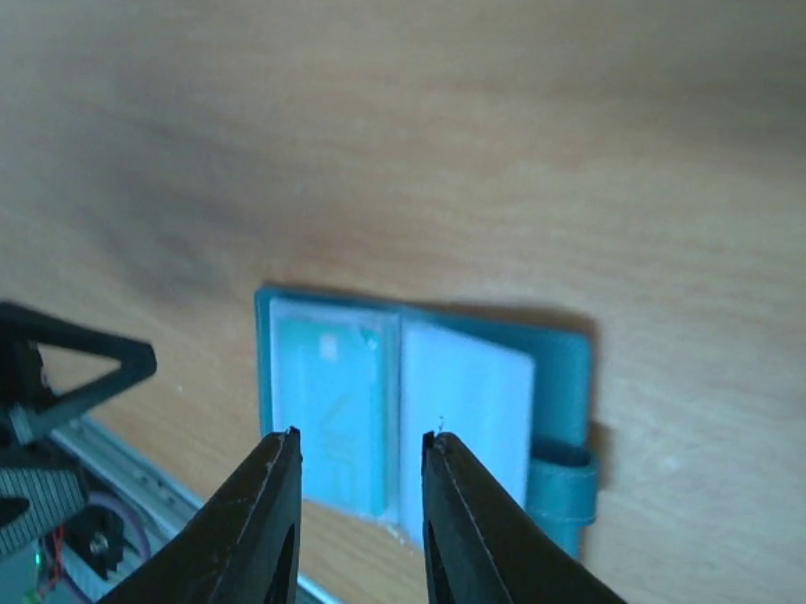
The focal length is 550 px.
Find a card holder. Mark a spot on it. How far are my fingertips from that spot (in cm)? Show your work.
Where the fingertips would meet: pixel (360, 460), depth ≈ 9.5 cm
Card holder: pixel (366, 375), depth ≈ 23.3 cm
Forward = object depth − fingertip depth = 23.3 − 9.5 = 13.8 cm
Right of the fingertips ≈ 0.3 cm
Down from the fingertips ≈ 1.2 cm
Straight-line distance = √(forward² + right² + down²) = √(13.8² + 0.3² + 1.2²) = 13.9 cm
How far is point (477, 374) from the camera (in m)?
0.194
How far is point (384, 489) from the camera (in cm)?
23.6
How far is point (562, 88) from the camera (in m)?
0.182
